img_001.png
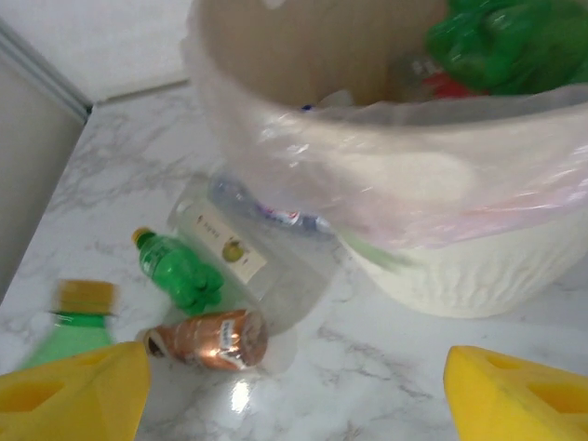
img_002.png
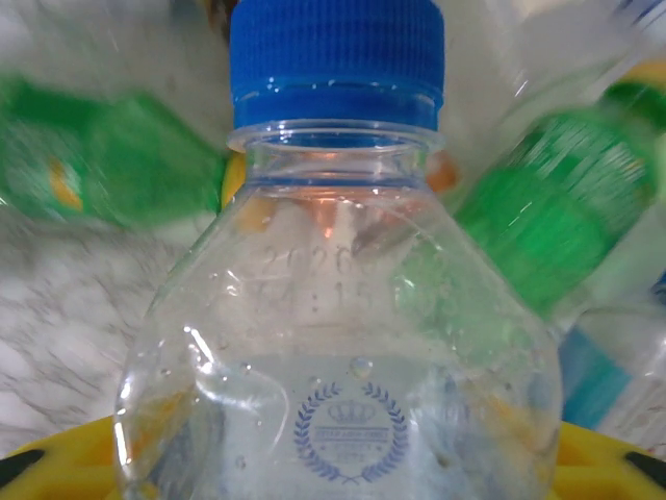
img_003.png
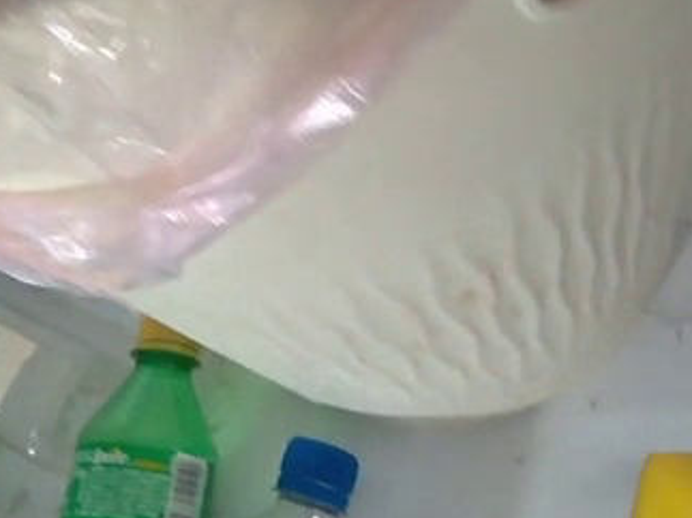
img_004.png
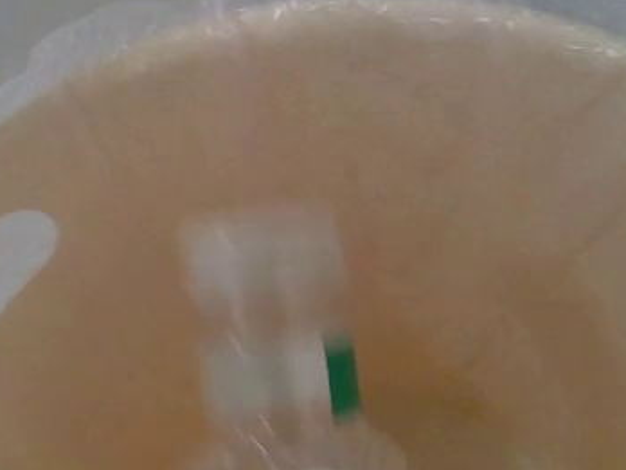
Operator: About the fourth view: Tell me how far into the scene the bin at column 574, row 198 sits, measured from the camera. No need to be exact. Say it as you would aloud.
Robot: twenty centimetres
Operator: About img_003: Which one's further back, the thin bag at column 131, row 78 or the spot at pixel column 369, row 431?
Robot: the spot at pixel column 369, row 431
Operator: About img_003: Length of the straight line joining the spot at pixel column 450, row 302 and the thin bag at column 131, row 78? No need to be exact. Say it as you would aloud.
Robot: thirteen centimetres
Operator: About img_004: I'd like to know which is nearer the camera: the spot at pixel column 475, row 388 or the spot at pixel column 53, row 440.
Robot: the spot at pixel column 53, row 440
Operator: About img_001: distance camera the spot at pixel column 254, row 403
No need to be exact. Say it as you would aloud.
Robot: thirty-eight centimetres
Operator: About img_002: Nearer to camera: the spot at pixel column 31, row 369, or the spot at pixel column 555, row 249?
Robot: the spot at pixel column 555, row 249
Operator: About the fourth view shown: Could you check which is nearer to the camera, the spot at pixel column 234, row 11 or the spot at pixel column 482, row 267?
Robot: the spot at pixel column 234, row 11
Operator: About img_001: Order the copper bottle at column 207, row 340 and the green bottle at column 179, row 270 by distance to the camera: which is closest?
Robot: the copper bottle
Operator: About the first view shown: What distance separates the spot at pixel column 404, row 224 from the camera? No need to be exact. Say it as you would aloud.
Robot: fifteen centimetres
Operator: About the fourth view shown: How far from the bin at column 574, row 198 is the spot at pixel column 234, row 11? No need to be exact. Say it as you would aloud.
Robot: ten centimetres
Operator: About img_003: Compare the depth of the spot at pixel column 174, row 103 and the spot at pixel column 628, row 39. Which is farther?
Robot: the spot at pixel column 628, row 39
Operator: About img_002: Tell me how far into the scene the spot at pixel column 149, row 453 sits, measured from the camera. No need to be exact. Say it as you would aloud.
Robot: seven centimetres
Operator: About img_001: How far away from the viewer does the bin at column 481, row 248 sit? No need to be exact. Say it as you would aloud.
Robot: eighteen centimetres
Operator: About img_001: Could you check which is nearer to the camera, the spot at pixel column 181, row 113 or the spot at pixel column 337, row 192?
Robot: the spot at pixel column 337, row 192
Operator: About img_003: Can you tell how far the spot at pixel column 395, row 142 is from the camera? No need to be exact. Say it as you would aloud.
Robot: fifteen centimetres
